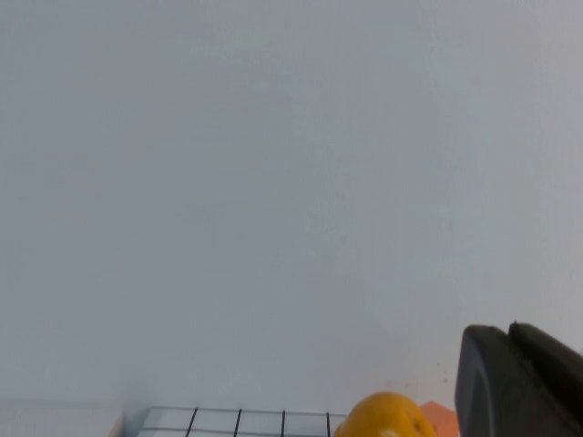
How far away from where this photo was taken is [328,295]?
546mm

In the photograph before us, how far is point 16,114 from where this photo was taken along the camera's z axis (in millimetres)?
493

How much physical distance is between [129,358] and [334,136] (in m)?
0.303

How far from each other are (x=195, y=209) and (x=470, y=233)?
260mm

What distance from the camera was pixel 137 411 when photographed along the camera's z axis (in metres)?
0.581

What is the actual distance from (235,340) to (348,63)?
0.288 m

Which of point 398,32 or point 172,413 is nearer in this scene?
point 398,32

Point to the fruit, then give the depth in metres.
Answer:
(383, 416), 0.463 metres

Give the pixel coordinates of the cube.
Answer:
[439,420]

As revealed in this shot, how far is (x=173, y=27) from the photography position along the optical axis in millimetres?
471

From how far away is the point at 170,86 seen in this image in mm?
485

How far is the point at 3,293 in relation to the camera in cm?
54.4

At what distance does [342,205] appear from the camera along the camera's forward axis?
518 millimetres

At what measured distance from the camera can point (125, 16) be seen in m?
0.469

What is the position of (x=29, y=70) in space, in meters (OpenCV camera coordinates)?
(-0.228, -0.133, 0.483)

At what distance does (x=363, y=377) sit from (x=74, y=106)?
0.380m

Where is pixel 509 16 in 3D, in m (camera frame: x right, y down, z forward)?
(0.181, -0.174, 0.468)
